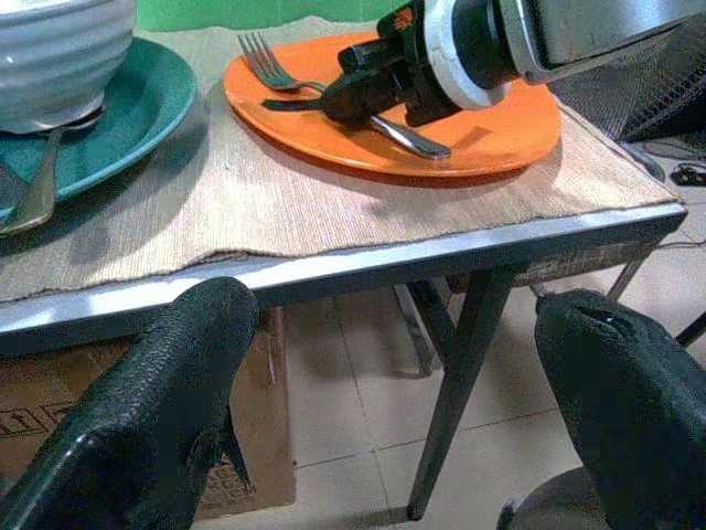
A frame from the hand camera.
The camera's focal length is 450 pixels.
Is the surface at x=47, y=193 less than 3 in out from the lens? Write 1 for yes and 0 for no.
0
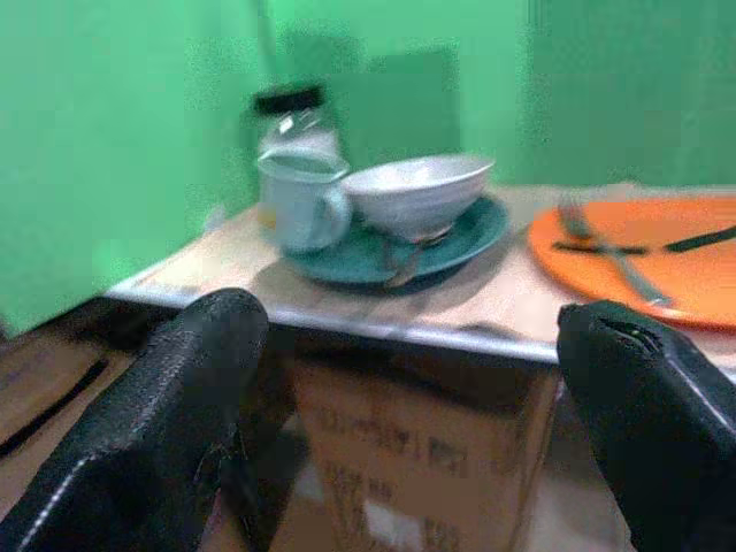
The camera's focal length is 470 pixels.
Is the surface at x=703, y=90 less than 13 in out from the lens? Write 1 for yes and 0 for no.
0
